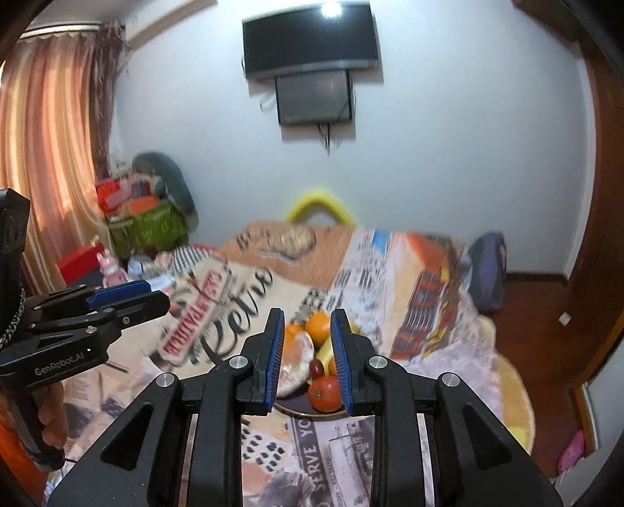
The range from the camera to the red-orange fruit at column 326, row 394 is 25.4 cm.
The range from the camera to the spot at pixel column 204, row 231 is 167.2 cm.
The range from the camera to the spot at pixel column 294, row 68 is 97.0 cm.
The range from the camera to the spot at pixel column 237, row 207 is 152.1 cm.
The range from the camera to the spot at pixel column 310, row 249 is 63.8 cm.
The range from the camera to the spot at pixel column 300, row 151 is 126.7 cm.
